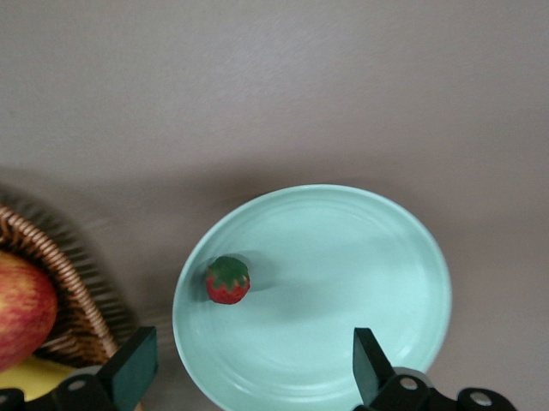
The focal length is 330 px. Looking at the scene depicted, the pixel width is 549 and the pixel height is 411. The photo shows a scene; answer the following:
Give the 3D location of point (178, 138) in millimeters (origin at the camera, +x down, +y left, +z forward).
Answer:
(-48, 66, 224)

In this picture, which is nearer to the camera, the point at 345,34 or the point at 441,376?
the point at 345,34

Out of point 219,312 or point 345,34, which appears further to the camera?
point 219,312

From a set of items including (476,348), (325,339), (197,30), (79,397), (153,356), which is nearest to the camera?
(79,397)

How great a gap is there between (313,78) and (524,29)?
14.6cm

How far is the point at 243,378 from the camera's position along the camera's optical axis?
26.1cm

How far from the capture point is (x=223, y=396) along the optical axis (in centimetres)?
25.0

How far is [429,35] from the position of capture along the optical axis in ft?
0.718

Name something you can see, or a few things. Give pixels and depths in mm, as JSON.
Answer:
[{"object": "plate", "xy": [343, 257], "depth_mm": 250}, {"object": "red-yellow apple", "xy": [21, 304], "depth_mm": 188}, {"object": "strawberry", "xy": [228, 279], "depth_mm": 220}]

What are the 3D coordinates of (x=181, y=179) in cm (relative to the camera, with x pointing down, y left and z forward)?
(-2.1, 6.7, 23.1)

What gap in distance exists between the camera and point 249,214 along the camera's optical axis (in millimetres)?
225

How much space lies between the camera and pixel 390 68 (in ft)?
0.731

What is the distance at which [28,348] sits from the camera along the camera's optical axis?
19.5cm

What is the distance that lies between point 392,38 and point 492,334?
256mm

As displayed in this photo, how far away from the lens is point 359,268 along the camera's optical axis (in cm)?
25.3

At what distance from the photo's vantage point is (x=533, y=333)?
11.32 inches

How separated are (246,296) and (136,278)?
0.083 m

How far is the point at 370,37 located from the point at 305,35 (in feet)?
0.140
